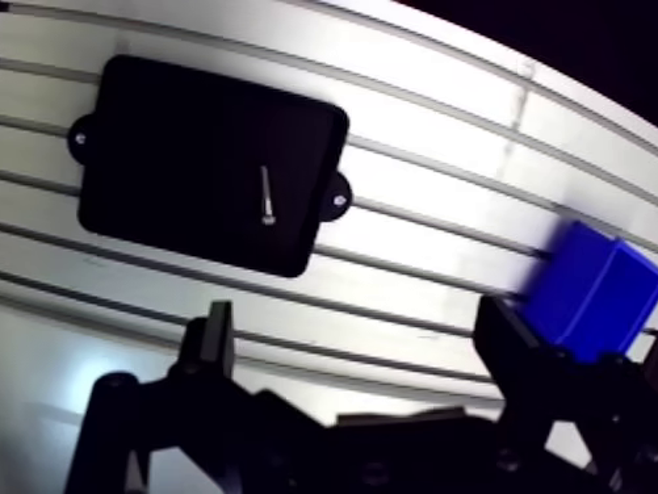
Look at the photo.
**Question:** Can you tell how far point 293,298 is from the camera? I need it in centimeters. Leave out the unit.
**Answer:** 46.2

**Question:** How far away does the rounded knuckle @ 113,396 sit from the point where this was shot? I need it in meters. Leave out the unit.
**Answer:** 0.106

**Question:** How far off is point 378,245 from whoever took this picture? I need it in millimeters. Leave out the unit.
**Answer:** 451

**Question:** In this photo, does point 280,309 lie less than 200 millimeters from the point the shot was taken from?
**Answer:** No

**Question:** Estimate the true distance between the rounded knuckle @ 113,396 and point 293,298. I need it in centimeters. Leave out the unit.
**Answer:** 35.7

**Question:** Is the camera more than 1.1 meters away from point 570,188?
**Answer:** No

